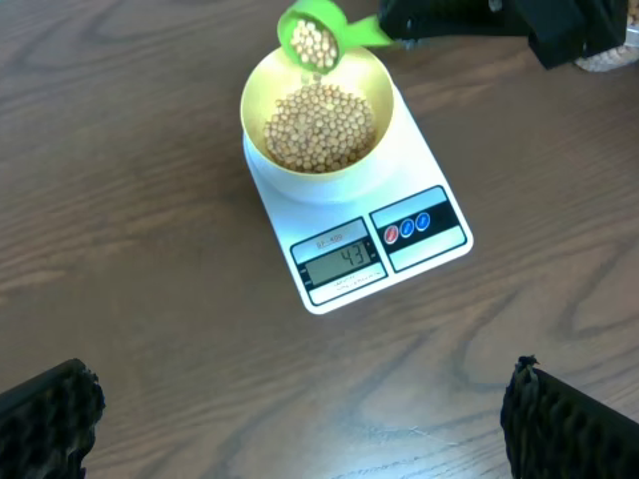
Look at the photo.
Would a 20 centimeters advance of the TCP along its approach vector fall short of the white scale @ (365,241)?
yes
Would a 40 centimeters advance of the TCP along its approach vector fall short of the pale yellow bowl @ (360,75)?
no
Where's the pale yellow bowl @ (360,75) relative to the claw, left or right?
right
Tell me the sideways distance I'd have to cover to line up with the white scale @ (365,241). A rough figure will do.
right 2 inches
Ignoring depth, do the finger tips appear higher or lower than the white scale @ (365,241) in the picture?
lower
